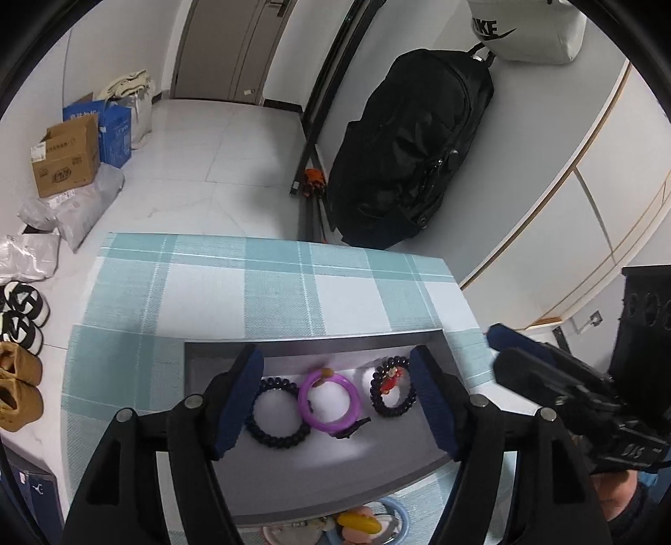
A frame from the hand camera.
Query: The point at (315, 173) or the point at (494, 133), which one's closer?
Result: point at (494, 133)
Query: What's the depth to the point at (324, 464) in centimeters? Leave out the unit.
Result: 15.0
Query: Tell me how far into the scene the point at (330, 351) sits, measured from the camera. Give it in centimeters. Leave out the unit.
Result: 16.5
